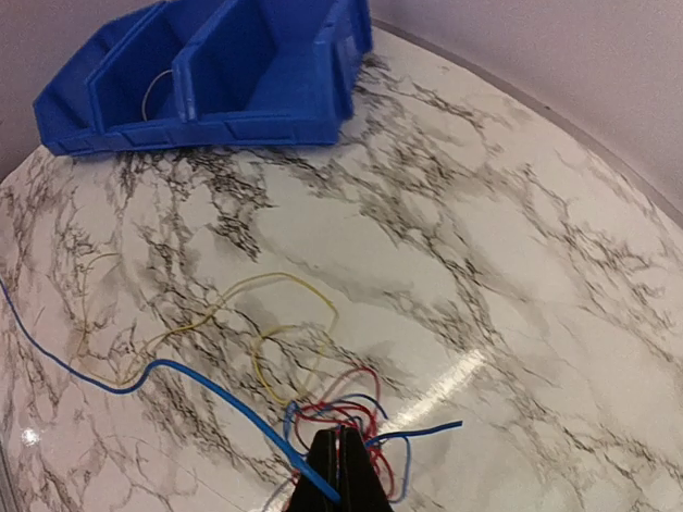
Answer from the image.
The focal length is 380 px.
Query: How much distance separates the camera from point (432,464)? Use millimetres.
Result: Around 219 millimetres.
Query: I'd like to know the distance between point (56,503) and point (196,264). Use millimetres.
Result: Somewhere around 290 millimetres.
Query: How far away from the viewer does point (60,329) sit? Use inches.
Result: About 12.8 inches from the camera.
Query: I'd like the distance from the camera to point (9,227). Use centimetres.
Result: It's 44.2 centimetres away.
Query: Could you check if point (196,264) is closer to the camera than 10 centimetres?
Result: No
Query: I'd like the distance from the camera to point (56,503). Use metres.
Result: 0.233 metres, roughly.
